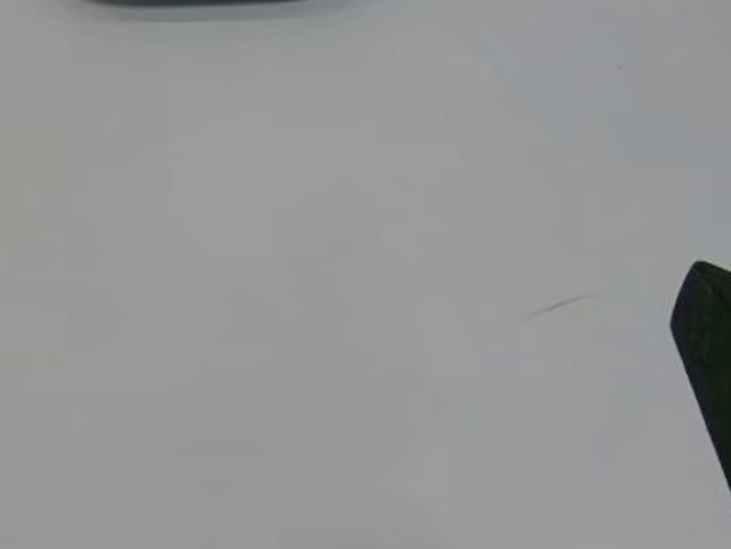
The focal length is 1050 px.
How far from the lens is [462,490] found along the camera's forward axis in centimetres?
23.8

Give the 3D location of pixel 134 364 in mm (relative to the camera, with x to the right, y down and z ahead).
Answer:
(-58, 23, 258)

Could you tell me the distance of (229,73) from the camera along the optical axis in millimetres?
370

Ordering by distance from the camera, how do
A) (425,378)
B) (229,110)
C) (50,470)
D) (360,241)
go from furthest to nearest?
(229,110)
(360,241)
(425,378)
(50,470)

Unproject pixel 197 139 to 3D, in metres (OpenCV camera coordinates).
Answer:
(-0.055, -0.043, 0.338)

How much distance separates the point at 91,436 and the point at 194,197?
9.8 cm

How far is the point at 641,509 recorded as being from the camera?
239 mm

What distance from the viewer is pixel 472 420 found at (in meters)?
0.255

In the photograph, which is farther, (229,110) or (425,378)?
(229,110)

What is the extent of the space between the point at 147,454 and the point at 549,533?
0.090m

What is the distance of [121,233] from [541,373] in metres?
0.122

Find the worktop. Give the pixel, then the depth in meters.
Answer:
(268, 451), 0.241 meters

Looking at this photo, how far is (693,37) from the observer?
0.410m

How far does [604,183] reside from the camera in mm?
335

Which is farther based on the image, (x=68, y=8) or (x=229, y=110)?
(x=68, y=8)

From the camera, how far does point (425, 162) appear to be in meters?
0.337

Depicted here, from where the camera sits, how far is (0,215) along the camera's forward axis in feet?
0.979

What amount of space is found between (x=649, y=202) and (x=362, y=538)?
0.504 feet
